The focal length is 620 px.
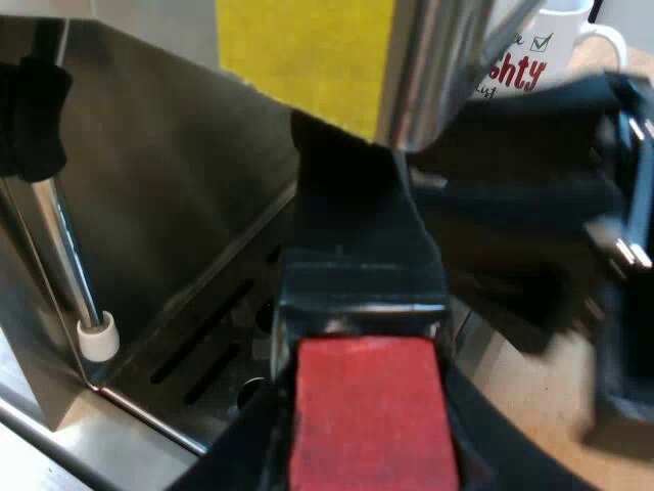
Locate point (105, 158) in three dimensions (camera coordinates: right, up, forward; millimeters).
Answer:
(-71, 32, 194)

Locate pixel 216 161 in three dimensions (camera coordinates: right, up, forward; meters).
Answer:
(-0.049, 0.041, 0.253)

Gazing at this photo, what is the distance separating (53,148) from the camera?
161 mm

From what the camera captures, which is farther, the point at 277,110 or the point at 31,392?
the point at 277,110

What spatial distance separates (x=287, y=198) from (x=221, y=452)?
25.5 centimetres

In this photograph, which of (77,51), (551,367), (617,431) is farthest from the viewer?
(551,367)

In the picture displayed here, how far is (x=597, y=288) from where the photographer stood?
169mm

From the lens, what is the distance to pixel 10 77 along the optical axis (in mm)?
149

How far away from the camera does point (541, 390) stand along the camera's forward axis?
333 millimetres

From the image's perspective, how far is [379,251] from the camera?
89 millimetres

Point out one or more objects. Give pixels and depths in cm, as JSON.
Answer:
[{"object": "handle", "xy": [358, 236], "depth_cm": 9.1}, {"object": "espresso machine", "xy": [175, 183], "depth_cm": 23.4}]

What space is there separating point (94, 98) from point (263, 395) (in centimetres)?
12.2

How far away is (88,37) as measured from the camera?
170 mm

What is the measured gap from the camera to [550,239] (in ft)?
0.57

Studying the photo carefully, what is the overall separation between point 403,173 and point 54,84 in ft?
0.34

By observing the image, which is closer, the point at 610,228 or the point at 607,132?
the point at 610,228

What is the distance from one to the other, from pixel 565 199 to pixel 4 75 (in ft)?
0.48

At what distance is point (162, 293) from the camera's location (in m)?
0.26
